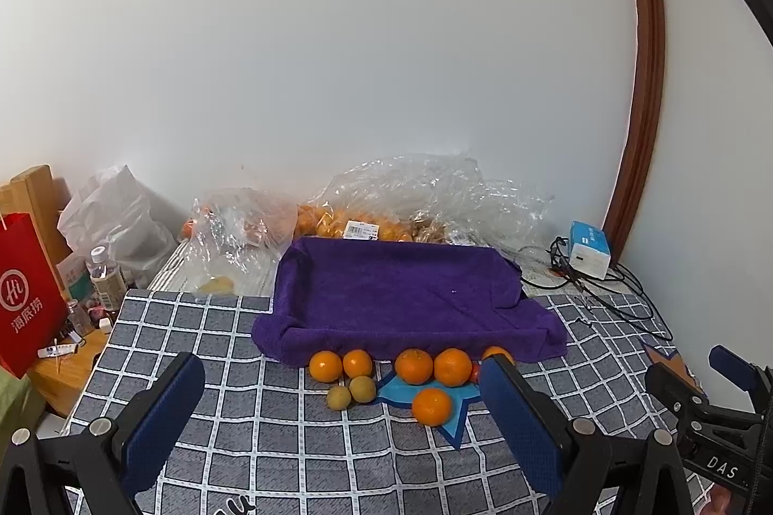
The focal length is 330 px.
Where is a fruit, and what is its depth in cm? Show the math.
Pixel: (415, 367)
Edge pixels: (394, 366), (433, 366)
Span in pixels = 433 - 394 = 39 px
Real span ≈ 4.1 cm
Depth = focal length · real span / span in pixels = 330 · 4.1 / 39 = 34.7 cm
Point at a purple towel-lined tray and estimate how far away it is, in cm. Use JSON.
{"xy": [402, 291], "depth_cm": 46.4}
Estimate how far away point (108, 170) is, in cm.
58.5
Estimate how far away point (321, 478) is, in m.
0.237
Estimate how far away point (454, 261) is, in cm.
52.0
